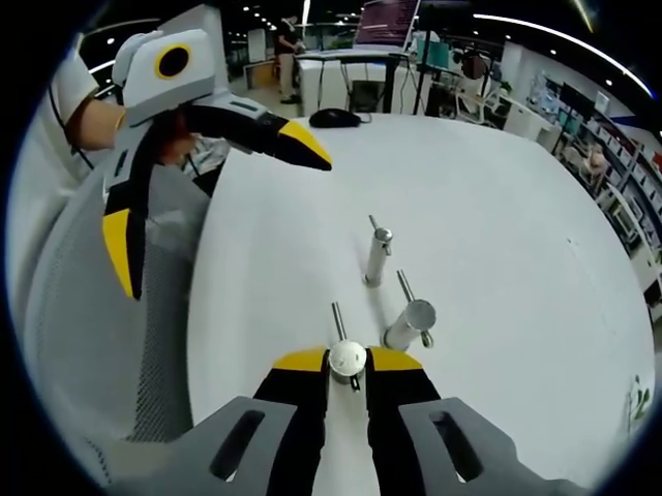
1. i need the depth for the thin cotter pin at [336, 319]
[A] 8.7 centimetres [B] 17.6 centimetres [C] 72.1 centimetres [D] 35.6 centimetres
B
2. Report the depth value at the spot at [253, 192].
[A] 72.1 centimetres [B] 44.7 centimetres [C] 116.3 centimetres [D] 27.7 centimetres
D
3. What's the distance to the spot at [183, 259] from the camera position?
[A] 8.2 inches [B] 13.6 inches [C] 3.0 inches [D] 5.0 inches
A
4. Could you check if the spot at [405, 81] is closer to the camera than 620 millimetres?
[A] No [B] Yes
A
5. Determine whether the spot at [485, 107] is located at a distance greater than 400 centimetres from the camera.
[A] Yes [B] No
B
